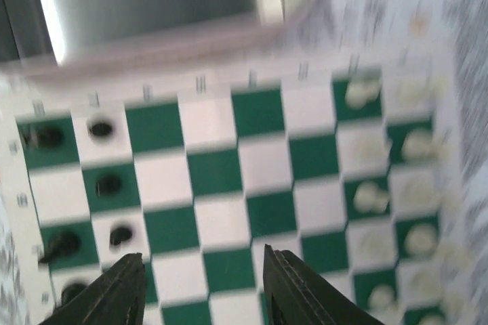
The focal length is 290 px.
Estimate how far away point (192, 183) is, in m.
0.208
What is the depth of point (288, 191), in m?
0.213
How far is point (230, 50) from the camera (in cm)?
20.2
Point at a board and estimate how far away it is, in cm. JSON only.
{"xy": [219, 169], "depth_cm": 20.8}
